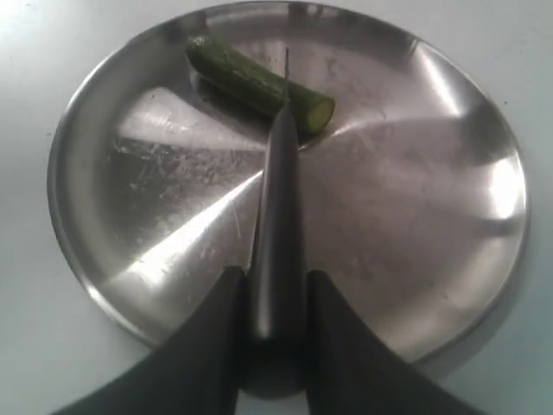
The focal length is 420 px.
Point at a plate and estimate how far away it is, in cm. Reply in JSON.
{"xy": [413, 181], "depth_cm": 24.5}
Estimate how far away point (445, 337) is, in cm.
19.9
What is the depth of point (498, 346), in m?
0.20
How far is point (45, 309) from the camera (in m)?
0.21
